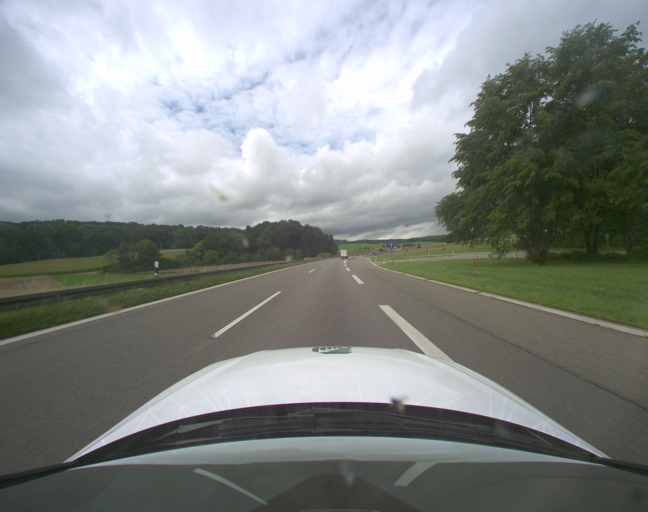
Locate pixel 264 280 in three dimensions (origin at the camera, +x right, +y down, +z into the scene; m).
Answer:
(-4.05, 1.61, 15.26)

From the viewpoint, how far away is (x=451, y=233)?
22.4 meters

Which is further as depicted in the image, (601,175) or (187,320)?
(601,175)

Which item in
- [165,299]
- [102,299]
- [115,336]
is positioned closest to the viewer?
[115,336]

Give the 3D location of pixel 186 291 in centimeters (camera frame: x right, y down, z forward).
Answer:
(-625, 160, 1065)

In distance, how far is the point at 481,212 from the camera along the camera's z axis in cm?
1990

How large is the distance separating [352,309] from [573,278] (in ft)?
30.8

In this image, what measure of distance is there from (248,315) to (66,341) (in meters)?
3.22

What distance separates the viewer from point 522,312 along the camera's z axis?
6.01 metres

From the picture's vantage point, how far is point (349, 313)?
20.9 feet

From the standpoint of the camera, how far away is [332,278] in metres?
15.9

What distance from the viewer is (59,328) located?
5305mm

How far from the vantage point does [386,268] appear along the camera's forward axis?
25821mm

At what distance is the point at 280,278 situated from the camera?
1700cm

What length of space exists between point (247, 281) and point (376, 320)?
11301mm

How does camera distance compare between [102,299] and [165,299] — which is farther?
[165,299]

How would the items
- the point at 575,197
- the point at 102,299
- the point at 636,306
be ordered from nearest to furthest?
1. the point at 636,306
2. the point at 102,299
3. the point at 575,197

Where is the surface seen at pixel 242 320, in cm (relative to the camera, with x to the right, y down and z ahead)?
(-202, 154, 569)

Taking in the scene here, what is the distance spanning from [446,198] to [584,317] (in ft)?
61.7

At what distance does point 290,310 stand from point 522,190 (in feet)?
65.1

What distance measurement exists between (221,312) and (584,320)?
853 centimetres

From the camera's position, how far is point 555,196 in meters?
16.6

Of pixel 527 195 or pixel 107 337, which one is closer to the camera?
pixel 107 337
